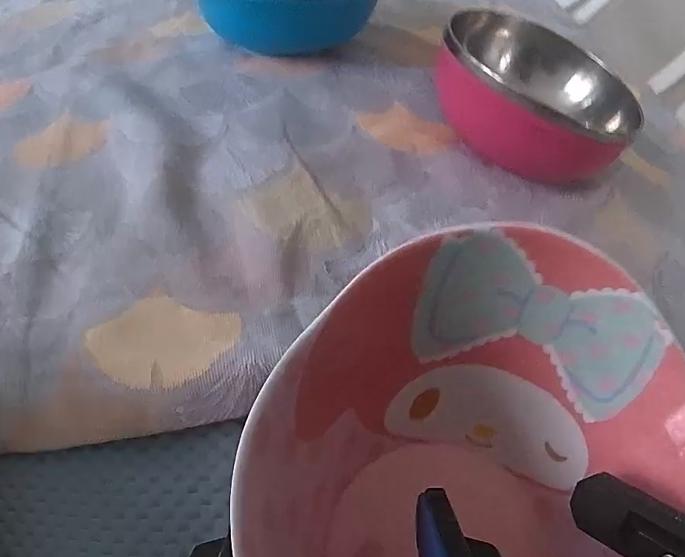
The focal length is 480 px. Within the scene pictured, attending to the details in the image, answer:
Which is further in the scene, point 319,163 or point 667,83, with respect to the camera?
point 667,83

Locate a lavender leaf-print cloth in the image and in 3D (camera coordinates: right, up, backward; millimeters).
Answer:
[130,172], at (-100, 55, -211)

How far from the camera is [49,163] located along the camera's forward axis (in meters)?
0.21

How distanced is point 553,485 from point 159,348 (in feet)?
0.49

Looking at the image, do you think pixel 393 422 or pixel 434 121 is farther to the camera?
pixel 434 121

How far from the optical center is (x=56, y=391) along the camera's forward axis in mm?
146

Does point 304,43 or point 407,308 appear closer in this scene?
point 407,308

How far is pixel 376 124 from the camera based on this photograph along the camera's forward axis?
26.0cm

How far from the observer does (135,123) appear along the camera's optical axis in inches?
9.16

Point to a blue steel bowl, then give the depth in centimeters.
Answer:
(289, 8), 23.7 centimeters

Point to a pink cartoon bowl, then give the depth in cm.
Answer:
[472,421], 15.4 cm

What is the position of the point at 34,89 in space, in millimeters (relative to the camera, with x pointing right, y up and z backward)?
(-194, 134, -247)

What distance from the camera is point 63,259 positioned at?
0.585ft

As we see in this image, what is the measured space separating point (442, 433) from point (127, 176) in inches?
7.08

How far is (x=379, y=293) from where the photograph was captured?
0.12 metres

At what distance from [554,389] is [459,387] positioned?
0.107 ft

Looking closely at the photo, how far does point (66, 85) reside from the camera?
251 mm

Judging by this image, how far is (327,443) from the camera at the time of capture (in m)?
0.12

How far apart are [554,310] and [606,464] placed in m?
0.06

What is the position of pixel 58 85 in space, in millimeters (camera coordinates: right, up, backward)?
(-177, 134, -251)

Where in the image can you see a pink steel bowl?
(534, 94)
